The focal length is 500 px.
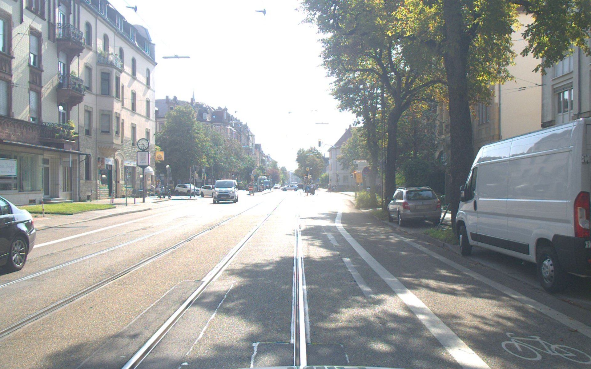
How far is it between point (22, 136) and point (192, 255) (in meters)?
25.4

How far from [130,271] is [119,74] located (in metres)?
39.5

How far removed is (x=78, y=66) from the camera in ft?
127

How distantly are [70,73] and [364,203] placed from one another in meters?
23.9

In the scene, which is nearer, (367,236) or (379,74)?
(367,236)

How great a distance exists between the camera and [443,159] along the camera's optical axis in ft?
147

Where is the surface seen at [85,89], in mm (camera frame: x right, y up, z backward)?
(-17322, 7066, -40011)

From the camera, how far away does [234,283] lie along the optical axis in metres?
7.70

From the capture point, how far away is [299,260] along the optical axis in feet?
33.3

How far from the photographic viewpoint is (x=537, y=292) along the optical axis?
25.0 feet

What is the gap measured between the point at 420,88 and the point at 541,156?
17603 millimetres

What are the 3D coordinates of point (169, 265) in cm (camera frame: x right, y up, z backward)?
(-247, -151, -936)

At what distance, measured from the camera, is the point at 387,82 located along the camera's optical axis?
2986 centimetres

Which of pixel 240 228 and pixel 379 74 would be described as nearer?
pixel 240 228

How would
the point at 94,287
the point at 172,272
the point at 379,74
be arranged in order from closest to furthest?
the point at 94,287 < the point at 172,272 < the point at 379,74

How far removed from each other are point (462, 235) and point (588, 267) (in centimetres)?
513

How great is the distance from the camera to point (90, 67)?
40.9 m

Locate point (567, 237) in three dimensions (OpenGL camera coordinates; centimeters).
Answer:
(382, -77, -711)

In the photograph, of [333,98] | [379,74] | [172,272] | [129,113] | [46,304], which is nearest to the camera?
[46,304]

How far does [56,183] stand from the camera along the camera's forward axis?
3565 cm

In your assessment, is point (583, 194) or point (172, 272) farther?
point (172, 272)

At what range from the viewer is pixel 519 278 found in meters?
8.88

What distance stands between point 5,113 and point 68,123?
787cm
